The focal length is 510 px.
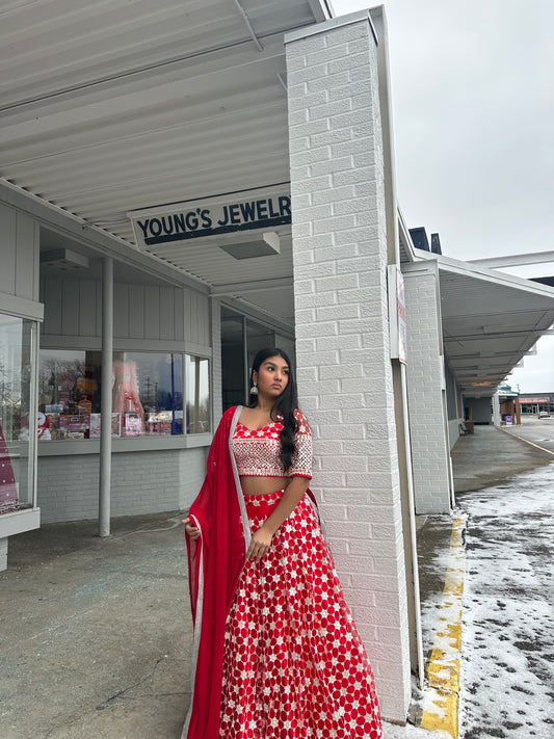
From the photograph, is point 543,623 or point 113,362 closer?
point 543,623

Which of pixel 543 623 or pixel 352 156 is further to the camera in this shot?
pixel 543 623

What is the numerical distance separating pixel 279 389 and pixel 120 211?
14.1ft

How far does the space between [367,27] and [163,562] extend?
15.4ft

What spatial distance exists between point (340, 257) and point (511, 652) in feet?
8.31

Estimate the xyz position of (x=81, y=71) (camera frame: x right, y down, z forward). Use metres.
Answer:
(-1.33, -2.03, 3.48)

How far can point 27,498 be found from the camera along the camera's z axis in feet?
16.8

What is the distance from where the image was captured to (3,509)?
4832mm

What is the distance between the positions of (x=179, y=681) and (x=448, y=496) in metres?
5.33

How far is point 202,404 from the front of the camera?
857 centimetres

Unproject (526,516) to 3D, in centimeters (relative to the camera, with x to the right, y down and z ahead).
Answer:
(332, 195, 682)

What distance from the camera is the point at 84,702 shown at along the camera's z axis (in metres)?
2.63

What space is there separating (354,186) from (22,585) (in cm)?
438

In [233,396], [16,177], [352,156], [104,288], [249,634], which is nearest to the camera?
[249,634]

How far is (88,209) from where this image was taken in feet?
18.7

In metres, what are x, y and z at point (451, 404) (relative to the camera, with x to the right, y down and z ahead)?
(7.96, 1.61, 23.38)

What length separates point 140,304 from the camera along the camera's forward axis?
7.90 m

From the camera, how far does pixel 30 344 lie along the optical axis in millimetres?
5277

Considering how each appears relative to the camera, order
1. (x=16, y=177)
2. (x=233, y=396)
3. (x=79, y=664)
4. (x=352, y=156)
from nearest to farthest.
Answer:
1. (x=352, y=156)
2. (x=79, y=664)
3. (x=16, y=177)
4. (x=233, y=396)

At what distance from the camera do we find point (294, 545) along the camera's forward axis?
83.4 inches

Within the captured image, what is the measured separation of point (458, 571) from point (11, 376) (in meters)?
4.63

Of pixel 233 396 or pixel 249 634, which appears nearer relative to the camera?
pixel 249 634

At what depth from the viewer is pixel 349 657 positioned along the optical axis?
2016 millimetres
